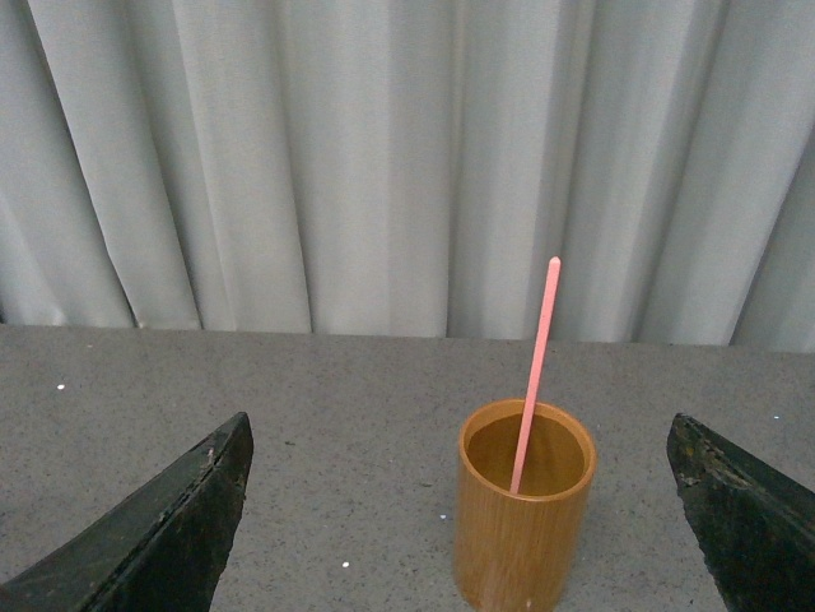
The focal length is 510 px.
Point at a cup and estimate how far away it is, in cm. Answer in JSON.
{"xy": [516, 541], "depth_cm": 28.8}
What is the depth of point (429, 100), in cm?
49.4
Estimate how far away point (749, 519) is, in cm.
7.8
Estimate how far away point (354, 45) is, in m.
0.469
